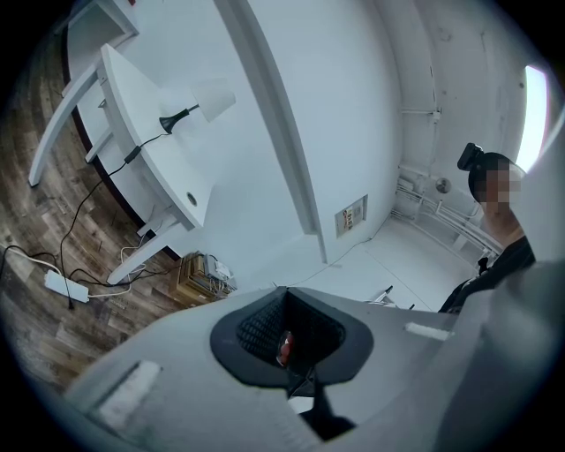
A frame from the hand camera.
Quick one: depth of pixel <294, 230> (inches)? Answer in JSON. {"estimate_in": 56.2}
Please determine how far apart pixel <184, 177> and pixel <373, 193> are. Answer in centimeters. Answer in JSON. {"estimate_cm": 190.4}
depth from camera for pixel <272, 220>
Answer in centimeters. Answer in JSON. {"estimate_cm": 125.4}
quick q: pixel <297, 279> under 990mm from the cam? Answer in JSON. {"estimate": false}
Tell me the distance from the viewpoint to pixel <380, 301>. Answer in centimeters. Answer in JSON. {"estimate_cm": 128.2}
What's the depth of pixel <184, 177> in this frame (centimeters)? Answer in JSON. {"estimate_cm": 46.9}
